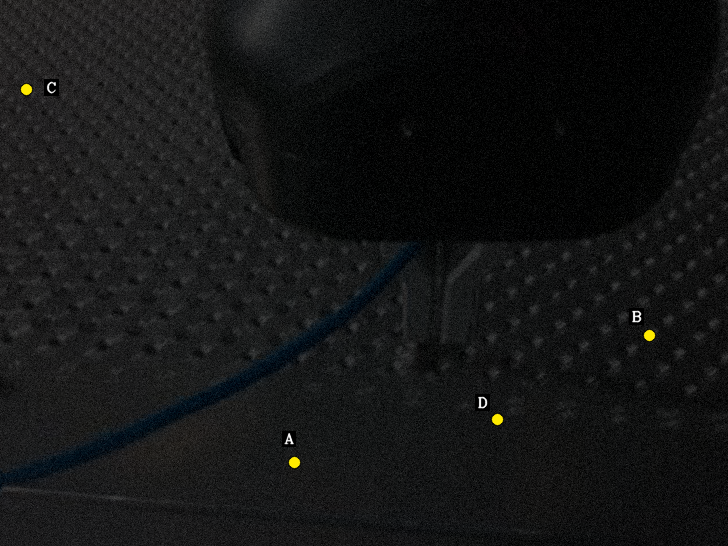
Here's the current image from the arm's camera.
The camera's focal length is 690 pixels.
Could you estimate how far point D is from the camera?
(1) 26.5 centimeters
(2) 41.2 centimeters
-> 1
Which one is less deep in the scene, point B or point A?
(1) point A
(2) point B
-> 1
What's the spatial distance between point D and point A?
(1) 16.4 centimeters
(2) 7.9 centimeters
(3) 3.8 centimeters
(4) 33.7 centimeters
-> 2
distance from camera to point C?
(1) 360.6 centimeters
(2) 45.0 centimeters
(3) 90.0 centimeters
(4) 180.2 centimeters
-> 2
